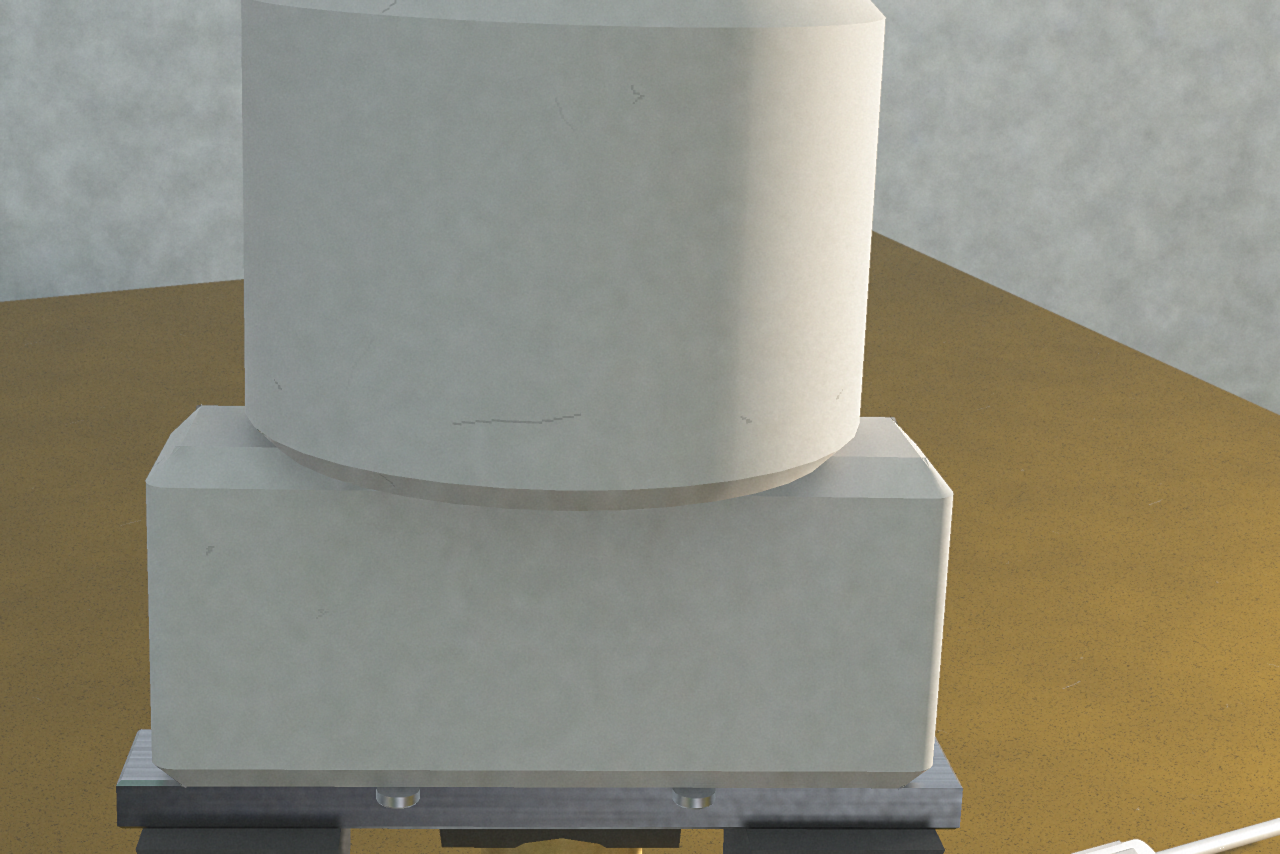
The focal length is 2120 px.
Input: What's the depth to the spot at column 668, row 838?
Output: 61.5 centimetres
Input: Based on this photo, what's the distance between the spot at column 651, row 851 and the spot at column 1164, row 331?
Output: 306.7 centimetres
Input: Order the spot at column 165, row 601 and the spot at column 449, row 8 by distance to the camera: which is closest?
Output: The spot at column 449, row 8
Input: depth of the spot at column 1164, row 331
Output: 372.9 centimetres
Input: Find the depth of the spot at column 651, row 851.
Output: 82.0 centimetres
